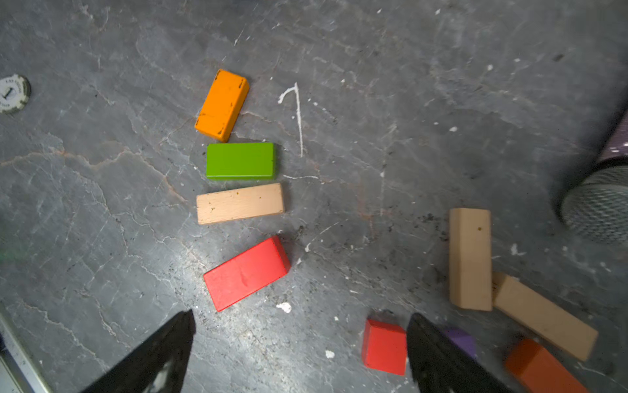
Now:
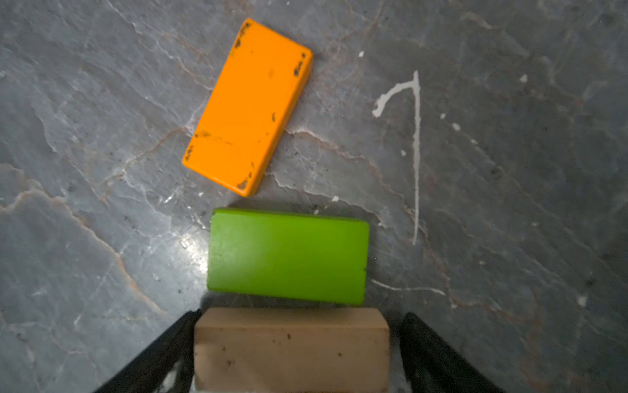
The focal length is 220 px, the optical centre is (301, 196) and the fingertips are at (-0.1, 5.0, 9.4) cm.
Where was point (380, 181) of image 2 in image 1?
[284, 130]
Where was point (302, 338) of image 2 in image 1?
[243, 193]
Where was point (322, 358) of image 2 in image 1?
[252, 200]
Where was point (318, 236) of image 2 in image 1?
[251, 149]
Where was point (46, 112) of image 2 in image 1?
[132, 116]
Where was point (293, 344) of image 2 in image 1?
[239, 196]
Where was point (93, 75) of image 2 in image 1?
[154, 99]
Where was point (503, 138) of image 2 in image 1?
[337, 106]
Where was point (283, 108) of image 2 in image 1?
[235, 101]
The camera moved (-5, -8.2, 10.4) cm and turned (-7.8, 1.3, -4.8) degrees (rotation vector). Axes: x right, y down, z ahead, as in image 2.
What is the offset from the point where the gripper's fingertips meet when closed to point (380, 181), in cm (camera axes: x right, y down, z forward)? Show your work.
Same point in image 1: (284, 130)
Lens distortion: small
Corrected for the turn = (284, 130) rotated by (7.8, -1.3, 4.8) degrees = (285, 94)
Parallax in x = 285 − 380 = -95 px
Pixels from centre = 285 − 301 = -16 px
Depth = (focal length × move right − pixels from centre × move ahead) / parallax = (220 × (-5) − (-16) × 10.4) / (-95) = (-1100 − (-166.4)) / (-95) = -933.6 / (-95) = 9.8 cm
Right of the camera = (x − centre x) × depth / focal length = (380 − 301) × 9.8 / 220 = 3.5 cm
Down from the camera = (y − centre y) × depth / focal length = (181 − 196) × 9.8 / 220 = -0.7 cm
From the fingertips = (right, down, depth) − fingertips = (3.5, -0.7, 9.8) − (-0.1, 5.0, 9.4) = (3.6, -5.7, 0.4) cm
Between the fingers? no
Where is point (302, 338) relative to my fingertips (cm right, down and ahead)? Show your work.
Same point in image 1: (243, 193)
Lens distortion: small
Corrected for the turn = (243, 193) rotated by (7.8, -1.3, 4.8) degrees = (239, 158)
Parallax in y = 158 − 338 = -180 px
Pixels from centre = 158 − 196 = -38 px
Depth = (focal length × move down − pixels from centre × move ahead) / parallax = (220 × (-8.2) − (-38) × 10.4) / (-180) = (-1804 − (-395.2)) / (-180) = -1408.8 / (-180) = 7.8 cm
Right of the camera ≈ 0.1 cm
Down from the camera ≈ 4.7 cm
From the fingertips = (right, down, depth) − fingertips = (0.1, 4.7, 7.8) − (-0.1, 5.0, 9.4) = (0.2, -0.3, -1.6) cm
Between the fingers? maybe
